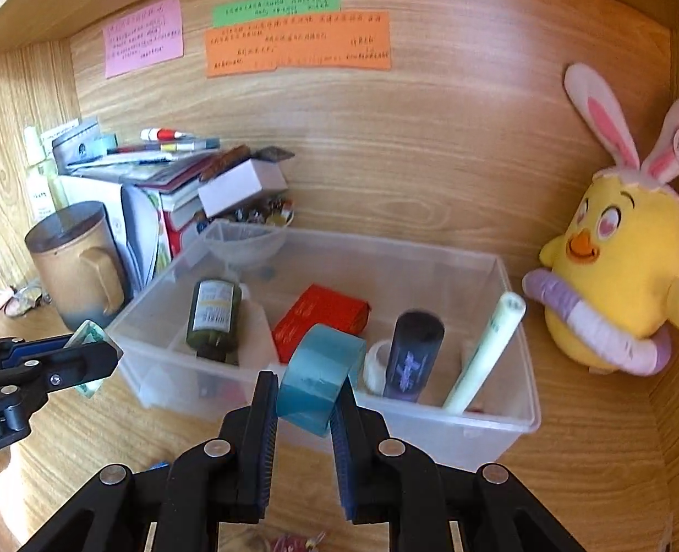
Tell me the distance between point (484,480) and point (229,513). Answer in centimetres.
That's roughly 5.9 cm.
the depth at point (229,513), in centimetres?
Somewhere near 6.0 cm.
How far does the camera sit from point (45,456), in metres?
I'd say 0.161 m.
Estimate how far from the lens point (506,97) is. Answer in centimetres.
Close to 27.3 cm.
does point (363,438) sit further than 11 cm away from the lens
no
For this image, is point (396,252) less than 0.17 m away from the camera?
no
